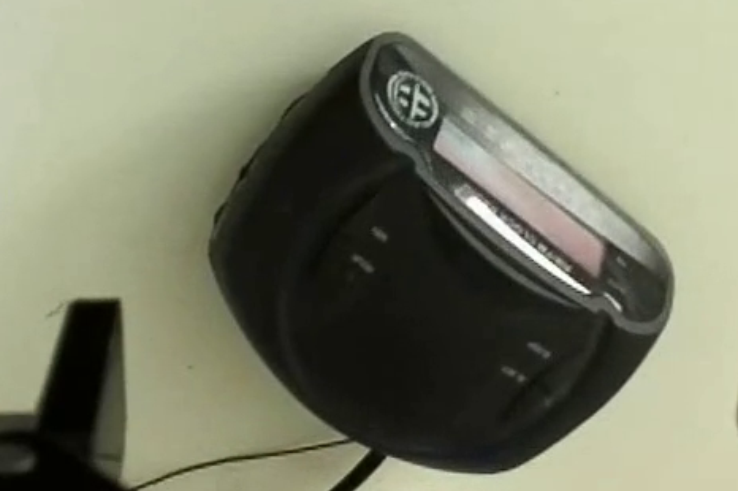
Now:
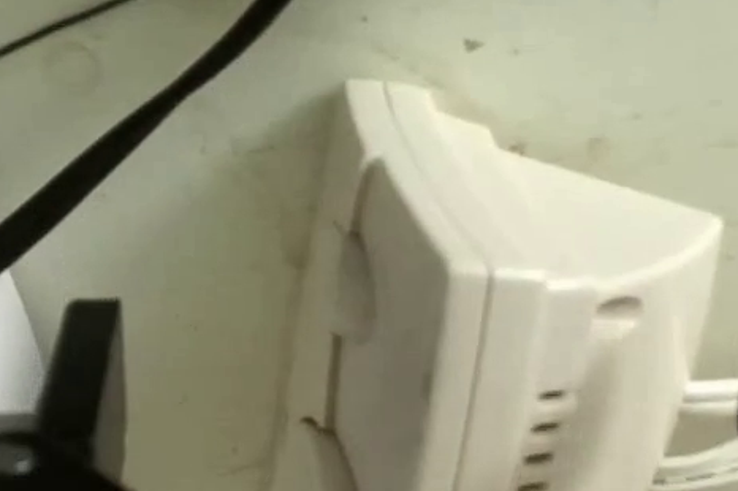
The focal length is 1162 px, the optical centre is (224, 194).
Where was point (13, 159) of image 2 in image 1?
out of view
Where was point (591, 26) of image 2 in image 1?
out of view
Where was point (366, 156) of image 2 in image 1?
out of view
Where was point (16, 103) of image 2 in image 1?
out of view
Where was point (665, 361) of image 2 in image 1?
out of view
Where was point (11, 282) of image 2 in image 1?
out of view
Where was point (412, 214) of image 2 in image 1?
out of view
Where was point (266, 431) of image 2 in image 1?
out of view
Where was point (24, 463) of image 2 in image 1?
on the gripper
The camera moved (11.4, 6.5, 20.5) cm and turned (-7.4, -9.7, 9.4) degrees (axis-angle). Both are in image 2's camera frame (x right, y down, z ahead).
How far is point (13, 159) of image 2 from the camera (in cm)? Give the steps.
Same point in image 1: out of view, so can't triangulate
Estimated depth ~ 22.5 cm
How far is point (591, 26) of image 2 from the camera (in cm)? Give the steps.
Same point in image 1: out of view, so can't triangulate
Estimated depth ~ 20.5 cm
